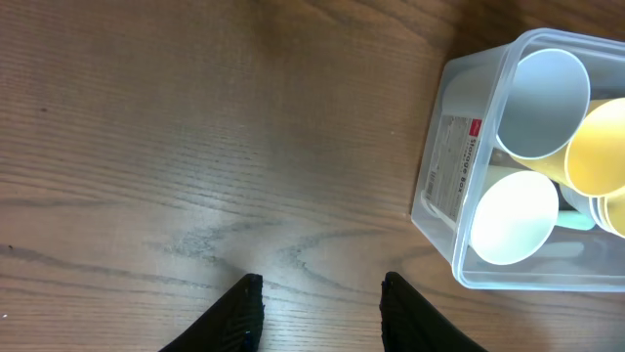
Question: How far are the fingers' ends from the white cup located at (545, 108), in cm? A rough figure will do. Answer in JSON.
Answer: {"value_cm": 25}

